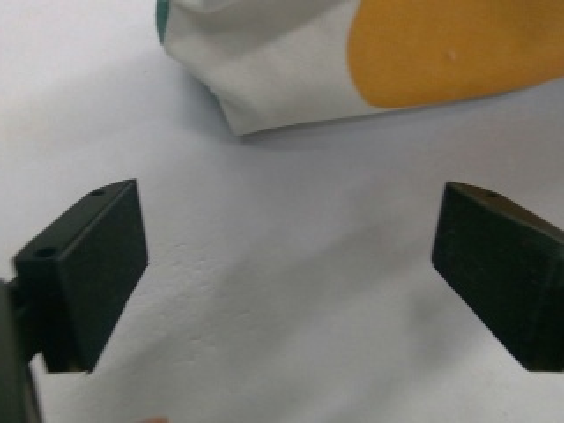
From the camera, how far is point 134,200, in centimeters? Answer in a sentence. The camera sees point 134,200 at a depth of 9.5 centimeters.
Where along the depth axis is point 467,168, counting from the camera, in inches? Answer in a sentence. The estimated depth of point 467,168 from the camera is 6.5 inches.
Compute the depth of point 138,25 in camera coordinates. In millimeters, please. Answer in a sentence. Relative to the camera, point 138,25 sits at a depth of 194 millimeters.
